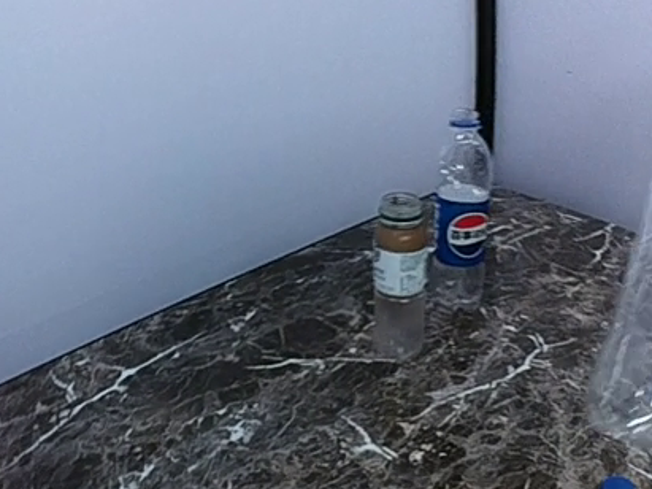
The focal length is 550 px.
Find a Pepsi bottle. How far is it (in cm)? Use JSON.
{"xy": [465, 159], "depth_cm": 52.5}
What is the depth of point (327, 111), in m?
0.759
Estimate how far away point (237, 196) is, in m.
0.719
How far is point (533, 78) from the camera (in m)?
0.894
